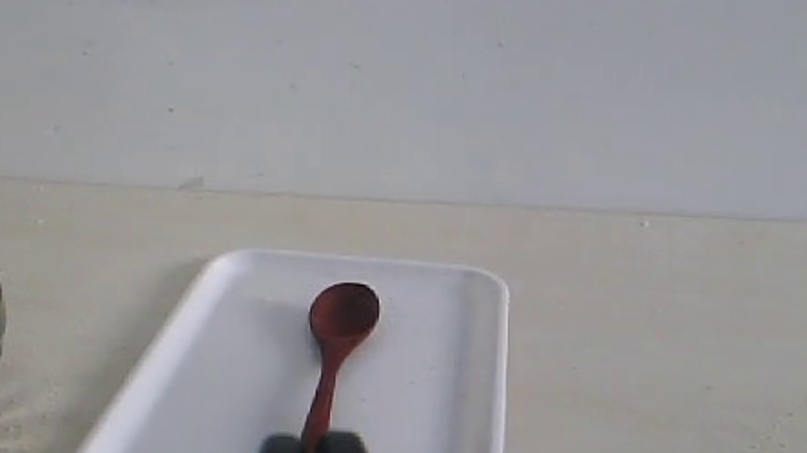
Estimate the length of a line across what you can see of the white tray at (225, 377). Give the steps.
Actual span ≈ 19.7 cm
Opposite edges: (121, 388), (502, 426)
Span in the image = √((502 - 121)² + (426 - 388)²) = 383 px
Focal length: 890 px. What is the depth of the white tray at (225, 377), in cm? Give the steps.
Distance = focal length × actual span / span in the image = 890 × 19.7 / 383 = 45.8 cm
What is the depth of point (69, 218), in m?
0.679
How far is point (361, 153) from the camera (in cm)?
68.6
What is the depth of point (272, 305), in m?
0.561
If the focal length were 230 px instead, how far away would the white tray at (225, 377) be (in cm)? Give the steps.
Distance = focal length × actual span / span in the image = 230 × 19.7 / 383 = 11.8 cm
